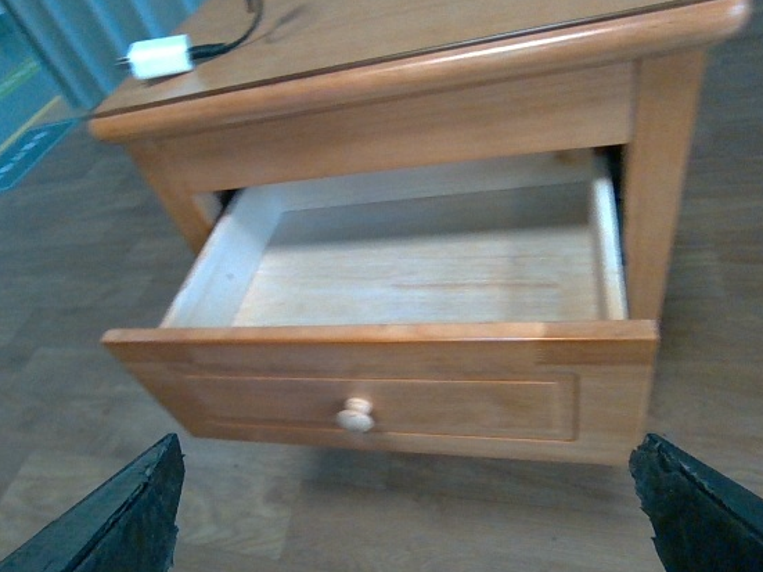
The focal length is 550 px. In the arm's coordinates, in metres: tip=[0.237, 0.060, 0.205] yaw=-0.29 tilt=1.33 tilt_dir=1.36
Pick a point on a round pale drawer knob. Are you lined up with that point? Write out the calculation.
Round pale drawer knob: pixel (355, 417)
Where the gripper would land if lowered straight down: below the picture
Error right in the picture ≈ -0.073 m
Error up in the picture ≈ 0.165 m
Picture right, in the arm's axes = (cos(yaw), sin(yaw)) = (cos(-0.29), sin(-0.29)) = (0.958, -0.286)
Picture up, in the arm's axes = (-sin(yaw), cos(yaw)) = (0.286, 0.958)
Move = error right × picture right + error up × picture up = -0.073 × (0.958, -0.286) + 0.165 × (0.286, 0.958) = (-0.023, 0.179) m
Target = tip + move = (0.237, 0.060) + (-0.023, 0.179) = (0.214, 0.239) m
Length of the move = √((-0.023)² + 0.179²) = 0.180 m
Lined up (within 0.02 m)? 0.180 ≥ 0.02, so no
